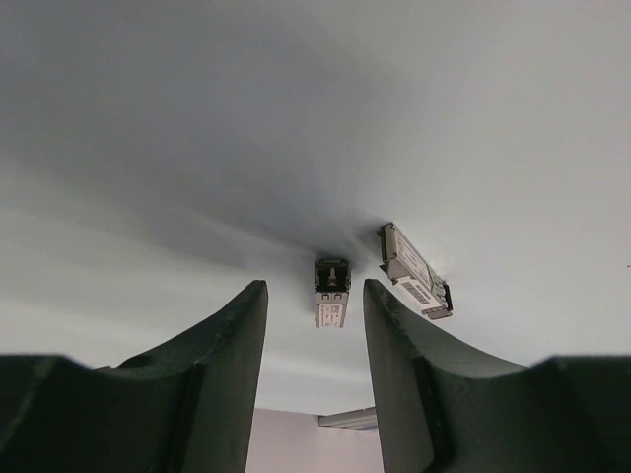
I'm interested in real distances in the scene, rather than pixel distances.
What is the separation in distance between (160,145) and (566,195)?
4.50 inches

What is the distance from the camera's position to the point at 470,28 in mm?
71

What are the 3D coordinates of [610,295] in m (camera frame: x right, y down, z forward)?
(0.131, 0.025, 0.171)

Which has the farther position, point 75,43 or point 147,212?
point 147,212

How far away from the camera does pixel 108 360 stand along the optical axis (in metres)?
0.27

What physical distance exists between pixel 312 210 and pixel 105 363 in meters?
0.24

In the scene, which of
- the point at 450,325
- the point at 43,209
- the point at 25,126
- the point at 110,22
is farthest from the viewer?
the point at 450,325

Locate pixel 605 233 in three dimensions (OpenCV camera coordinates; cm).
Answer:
(9.7, -0.2, 12.8)

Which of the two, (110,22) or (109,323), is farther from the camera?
(109,323)

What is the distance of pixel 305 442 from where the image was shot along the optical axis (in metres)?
0.54

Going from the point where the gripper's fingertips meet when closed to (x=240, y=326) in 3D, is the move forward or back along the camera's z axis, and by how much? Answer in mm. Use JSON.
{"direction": "back", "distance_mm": 51}

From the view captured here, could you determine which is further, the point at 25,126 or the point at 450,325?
the point at 450,325

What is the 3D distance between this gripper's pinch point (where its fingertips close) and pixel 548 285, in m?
0.10

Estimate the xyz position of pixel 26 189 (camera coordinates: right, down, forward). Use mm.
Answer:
(-87, -15, 113)

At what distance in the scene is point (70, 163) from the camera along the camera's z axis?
0.10 m

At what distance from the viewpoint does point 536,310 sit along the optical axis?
7.42 inches

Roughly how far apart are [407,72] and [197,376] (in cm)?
7.1

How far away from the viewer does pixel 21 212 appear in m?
0.12

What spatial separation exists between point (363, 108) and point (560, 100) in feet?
0.14

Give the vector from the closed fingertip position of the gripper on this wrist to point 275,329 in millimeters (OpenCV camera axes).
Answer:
(-22, 33, 66)

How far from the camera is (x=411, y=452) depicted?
7.6cm

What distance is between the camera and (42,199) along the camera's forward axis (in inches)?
4.61

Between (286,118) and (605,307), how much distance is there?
7.32 inches

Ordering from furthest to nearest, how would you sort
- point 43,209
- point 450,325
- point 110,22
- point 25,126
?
point 450,325 > point 43,209 > point 25,126 > point 110,22

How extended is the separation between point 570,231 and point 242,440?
0.12 m

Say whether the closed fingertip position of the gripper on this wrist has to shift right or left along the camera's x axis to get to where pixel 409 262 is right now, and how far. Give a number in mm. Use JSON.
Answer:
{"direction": "right", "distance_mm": 32}

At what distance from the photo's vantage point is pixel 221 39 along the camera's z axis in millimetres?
73
